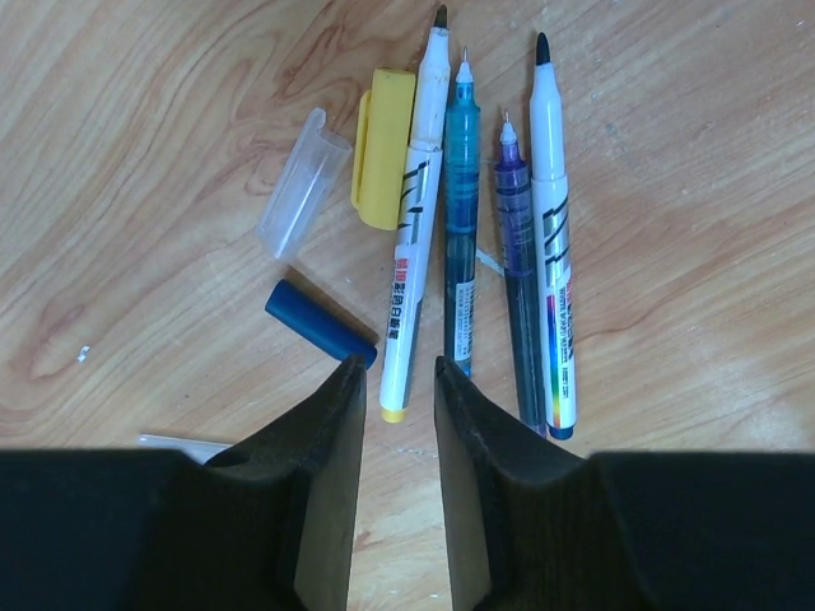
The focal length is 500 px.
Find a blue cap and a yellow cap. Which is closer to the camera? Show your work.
Blue cap: pixel (320, 322), depth ≈ 16.3 cm
Yellow cap: pixel (383, 145), depth ≈ 13.4 cm
Compare the depths: 13.4 < 16.3
Closer to the camera: yellow cap
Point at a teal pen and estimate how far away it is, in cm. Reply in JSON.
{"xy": [459, 243], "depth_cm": 14.7}
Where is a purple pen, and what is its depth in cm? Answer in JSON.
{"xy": [516, 267], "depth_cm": 15.0}
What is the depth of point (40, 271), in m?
0.168
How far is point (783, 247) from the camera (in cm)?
15.1
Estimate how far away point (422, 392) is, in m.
0.187
